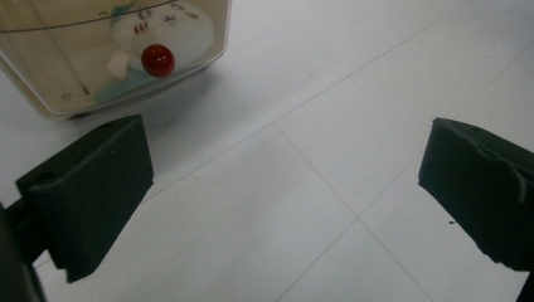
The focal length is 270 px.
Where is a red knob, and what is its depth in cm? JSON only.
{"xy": [156, 57], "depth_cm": 14.3}
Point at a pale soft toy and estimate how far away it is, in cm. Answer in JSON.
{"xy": [161, 34], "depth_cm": 15.6}
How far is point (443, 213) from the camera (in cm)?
20.4
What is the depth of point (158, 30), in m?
0.16
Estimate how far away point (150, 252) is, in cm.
15.2
